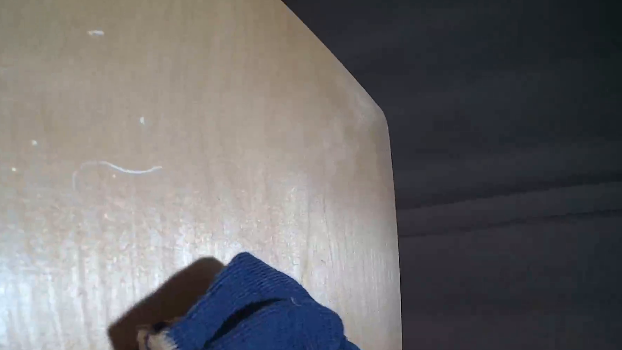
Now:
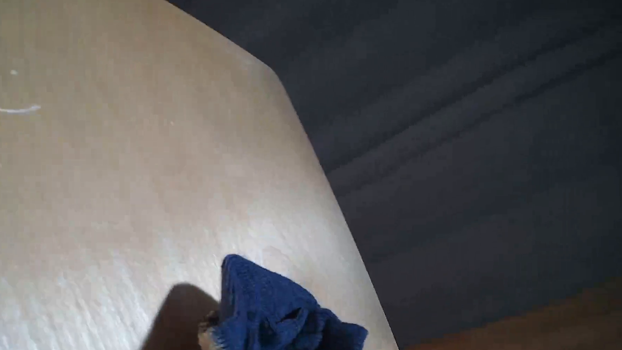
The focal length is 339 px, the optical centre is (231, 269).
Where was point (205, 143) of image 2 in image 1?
[298, 205]
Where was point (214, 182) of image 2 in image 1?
[293, 250]
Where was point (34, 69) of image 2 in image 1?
[163, 117]
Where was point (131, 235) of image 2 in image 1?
hidden
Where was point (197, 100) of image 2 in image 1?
[305, 154]
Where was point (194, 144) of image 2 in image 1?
[288, 207]
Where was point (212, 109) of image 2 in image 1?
[315, 165]
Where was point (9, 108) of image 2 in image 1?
[131, 166]
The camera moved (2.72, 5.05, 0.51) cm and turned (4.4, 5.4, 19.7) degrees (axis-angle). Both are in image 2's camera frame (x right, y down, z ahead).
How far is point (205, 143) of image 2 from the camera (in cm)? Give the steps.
Match in image 1: (298, 205)
Lens distortion: small
Corrected for the turn = (298, 205) rotated by (-4.4, -5.4, -19.7) degrees = (245, 219)
Parallax in y = 219 − 143 = 76 px
Pixels from centre = 219 − 269 = -50 px
Depth = (focal length × move down − pixels from centre × move ahead) / parallax = (339 × 5.05 − (-50) × 0.51) / 76 = (1711.95 − (-25.5)) / 76 = 1737.45 / 76 = 22.9 cm
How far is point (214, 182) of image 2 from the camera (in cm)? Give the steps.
Match in image 1: (293, 250)
Lens distortion: small
Corrected for the turn = (293, 250) rotated by (-4.4, -5.4, -19.7) degrees = (255, 262)
Parallax in y = 262 − 182 = 80 px
Pixels from centre = 262 − 269 = -7 px
Depth = (focal length × move down − pixels from centre × move ahead) / parallax = (339 × 5.05 − (-7) × 0.51) / 80 = (1711.95 − (-3.57)) / 80 = 1715.52 / 80 = 21.4 cm
